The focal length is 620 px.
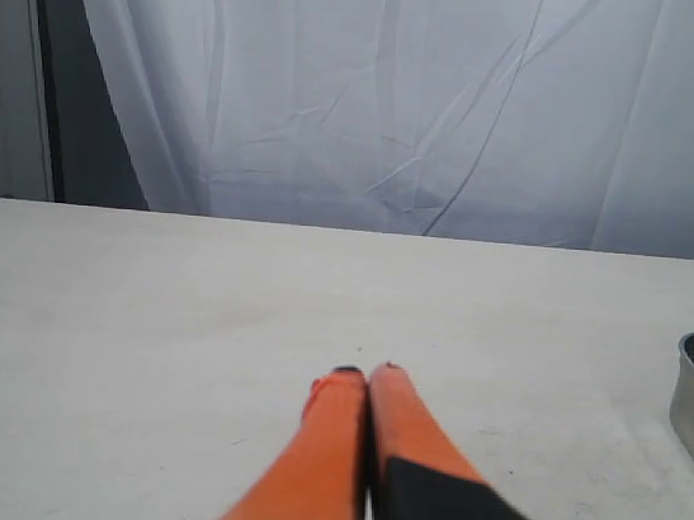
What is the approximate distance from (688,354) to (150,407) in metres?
0.370

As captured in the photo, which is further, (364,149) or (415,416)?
(364,149)

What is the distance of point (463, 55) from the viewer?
0.707 m

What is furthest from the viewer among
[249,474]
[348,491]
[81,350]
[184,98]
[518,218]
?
[518,218]

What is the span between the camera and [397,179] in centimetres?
77.1

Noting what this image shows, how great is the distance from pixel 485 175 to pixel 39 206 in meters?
0.509

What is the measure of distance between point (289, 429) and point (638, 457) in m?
0.237

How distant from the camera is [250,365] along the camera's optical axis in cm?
46.7

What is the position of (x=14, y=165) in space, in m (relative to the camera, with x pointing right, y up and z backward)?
(-0.464, 0.133, -0.890)

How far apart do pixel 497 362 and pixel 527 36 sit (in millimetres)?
393

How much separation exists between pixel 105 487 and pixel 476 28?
0.584 m

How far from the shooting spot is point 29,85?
2.765 feet

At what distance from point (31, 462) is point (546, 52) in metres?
0.635

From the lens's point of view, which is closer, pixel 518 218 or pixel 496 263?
pixel 496 263

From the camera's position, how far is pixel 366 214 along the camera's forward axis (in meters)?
0.792

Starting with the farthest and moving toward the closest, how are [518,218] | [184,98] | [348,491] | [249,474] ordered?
1. [518,218]
2. [184,98]
3. [249,474]
4. [348,491]

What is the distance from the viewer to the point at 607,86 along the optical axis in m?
0.721

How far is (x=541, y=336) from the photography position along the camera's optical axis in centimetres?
55.1

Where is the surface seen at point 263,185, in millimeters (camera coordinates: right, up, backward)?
(-104, 92, -776)

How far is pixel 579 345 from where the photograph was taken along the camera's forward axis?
1.788ft

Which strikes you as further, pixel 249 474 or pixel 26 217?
pixel 26 217

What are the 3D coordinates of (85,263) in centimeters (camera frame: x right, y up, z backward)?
(-23.8, -0.3, -57.9)

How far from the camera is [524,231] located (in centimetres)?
80.3
